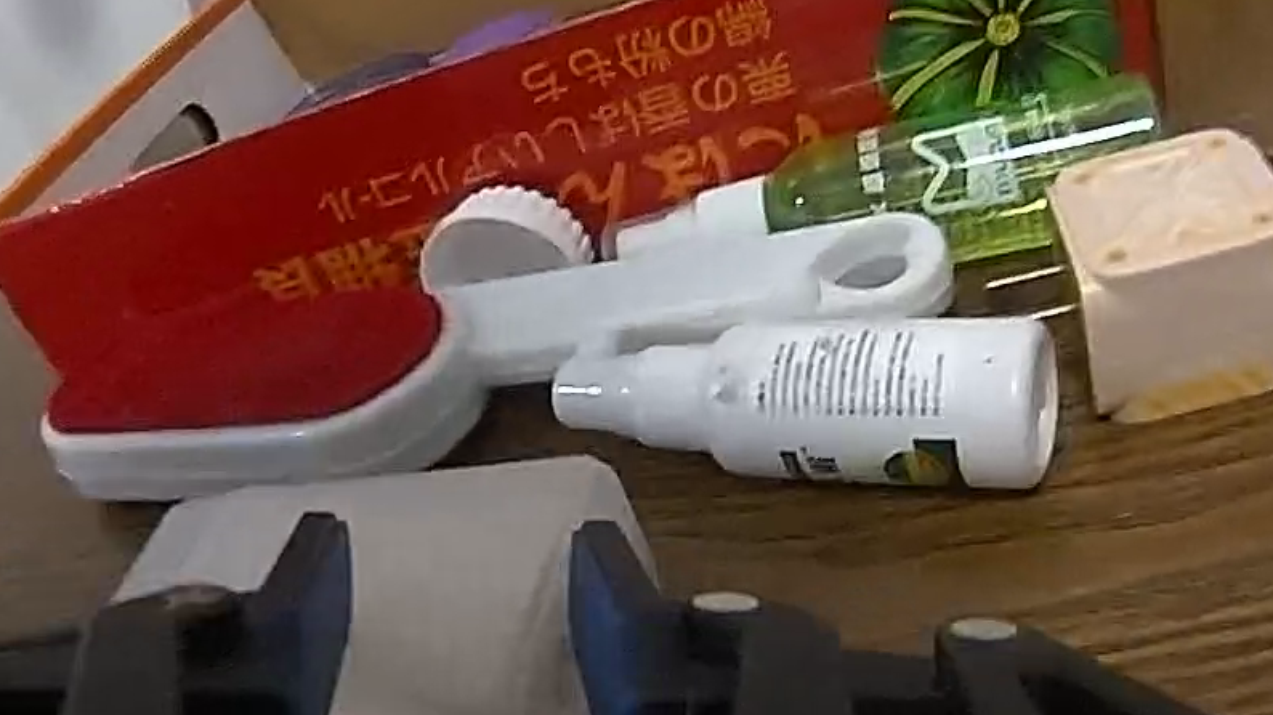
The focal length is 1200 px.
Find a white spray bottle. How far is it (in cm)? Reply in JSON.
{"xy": [826, 395], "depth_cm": 19.5}
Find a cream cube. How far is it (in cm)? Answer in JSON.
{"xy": [1179, 266], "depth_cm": 17.0}
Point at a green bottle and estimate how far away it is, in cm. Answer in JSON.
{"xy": [970, 162], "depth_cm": 23.0}
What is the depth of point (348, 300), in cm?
29.7
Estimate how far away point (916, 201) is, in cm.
23.4
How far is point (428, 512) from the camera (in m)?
0.155
